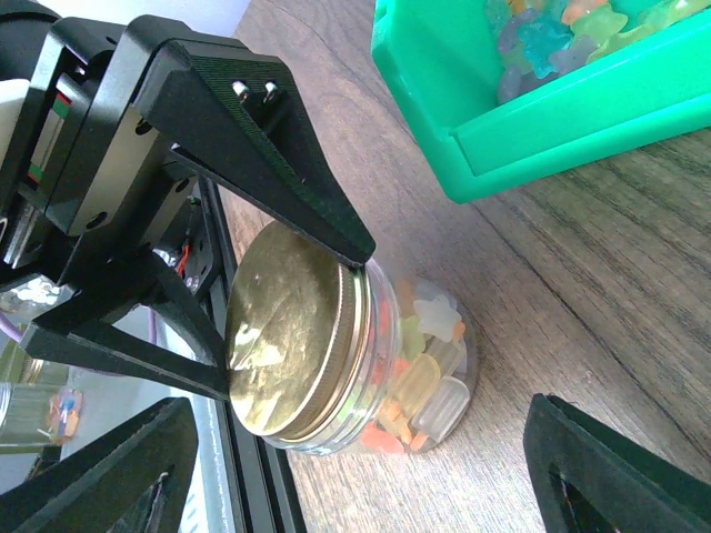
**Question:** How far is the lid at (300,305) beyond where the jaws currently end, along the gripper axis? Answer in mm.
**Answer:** approximately 58 mm

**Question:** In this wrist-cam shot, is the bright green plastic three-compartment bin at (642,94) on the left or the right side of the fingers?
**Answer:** right

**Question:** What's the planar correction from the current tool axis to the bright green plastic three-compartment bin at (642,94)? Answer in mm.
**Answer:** right: 80 mm, then up: 64 mm

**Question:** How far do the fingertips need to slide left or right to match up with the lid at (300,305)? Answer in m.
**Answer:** left: 0.021 m

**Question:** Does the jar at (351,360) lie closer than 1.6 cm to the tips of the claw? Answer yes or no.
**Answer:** no

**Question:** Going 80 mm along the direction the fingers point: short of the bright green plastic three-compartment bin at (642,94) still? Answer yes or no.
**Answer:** no

